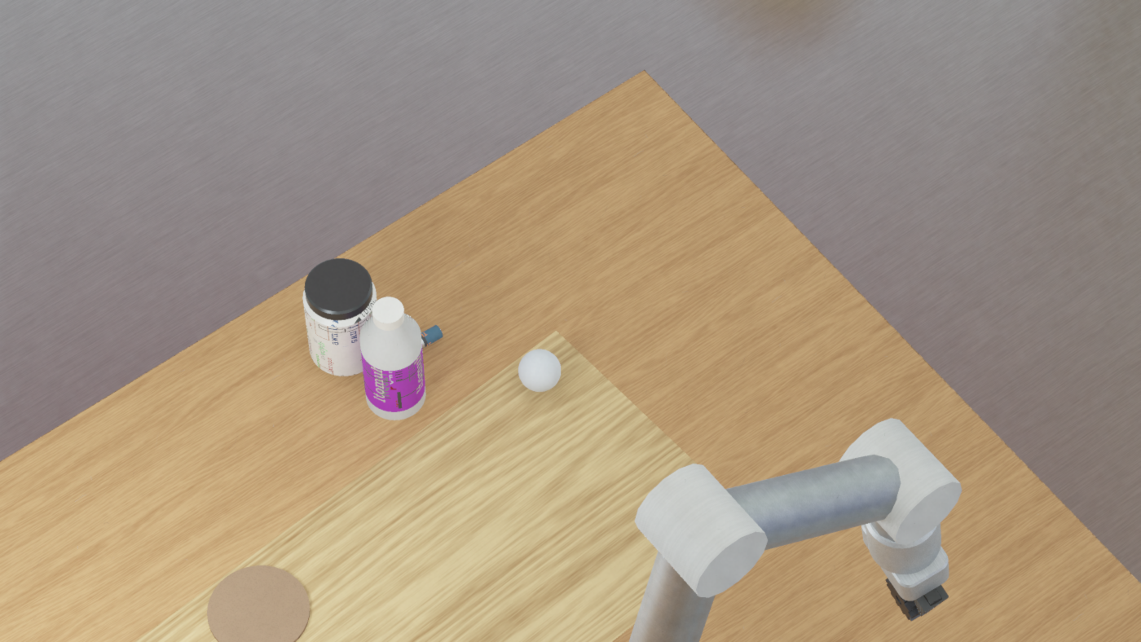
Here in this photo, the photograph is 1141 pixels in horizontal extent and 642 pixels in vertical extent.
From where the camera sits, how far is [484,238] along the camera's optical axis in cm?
352.5

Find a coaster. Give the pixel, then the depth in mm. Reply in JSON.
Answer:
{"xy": [258, 606], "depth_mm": 3288}

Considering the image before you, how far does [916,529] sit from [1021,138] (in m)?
1.814

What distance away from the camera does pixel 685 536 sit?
8.852 feet

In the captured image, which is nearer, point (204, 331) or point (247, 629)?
point (247, 629)

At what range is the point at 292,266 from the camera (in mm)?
4512

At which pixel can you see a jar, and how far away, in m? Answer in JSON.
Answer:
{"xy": [337, 314], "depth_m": 3.341}

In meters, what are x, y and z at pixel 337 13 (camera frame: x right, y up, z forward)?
(-0.318, 0.421, 4.741)

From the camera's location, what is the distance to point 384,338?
3.307 meters

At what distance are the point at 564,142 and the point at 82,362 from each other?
107.0 centimetres

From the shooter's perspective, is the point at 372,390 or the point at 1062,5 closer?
the point at 372,390

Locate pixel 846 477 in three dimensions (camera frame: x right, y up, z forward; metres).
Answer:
(0.224, -0.127, 2.815)

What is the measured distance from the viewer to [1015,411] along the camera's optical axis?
172.48 inches

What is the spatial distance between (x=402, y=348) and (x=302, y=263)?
1217 mm

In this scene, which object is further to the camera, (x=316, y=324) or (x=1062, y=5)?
(x=1062, y=5)

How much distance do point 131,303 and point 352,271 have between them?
1.171 metres

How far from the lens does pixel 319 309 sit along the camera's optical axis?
10.970 ft

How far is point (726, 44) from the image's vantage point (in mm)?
4707

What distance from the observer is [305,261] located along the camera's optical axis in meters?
4.516
